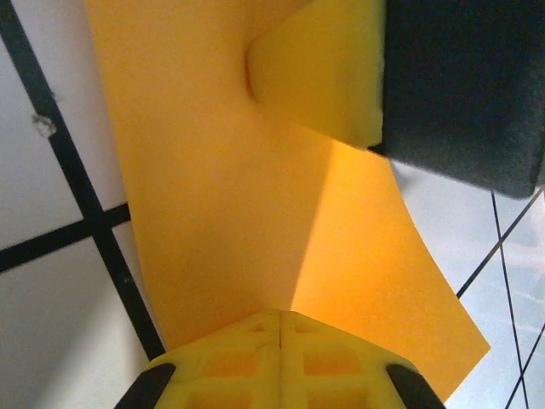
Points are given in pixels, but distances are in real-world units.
[request] Based on this photo, what's the distance between the point at (190,177) and the point at (216,204)? No need to be exact.
[reply] 0.01 m
[request] the depth at the point at (265,296)?
1: 0.09 m
2: 0.05 m
[reply] 1: 0.09 m
[request] What distance separates the point at (249,112) from the camera?
1: 0.09 m
2: 0.05 m
[reply] 1: 0.09 m
[request] Which is nearer to us in this shot, the point at (323,263) or the point at (216,204)?
1: the point at (216,204)
2: the point at (323,263)
[reply] 1: the point at (216,204)
[request] The point at (242,256) to the point at (181,239), how far? No need to be exact.
[reply] 0.02 m
[request] Camera-to-point at (181,239) range?
1: 0.03 m
2: 0.08 m
3: 0.05 m
4: 0.14 m
[reply] 2: 0.08 m
[request] Camera distance of the point at (242,256)?
1: 0.09 m
2: 0.19 m
[reply] 1: 0.09 m
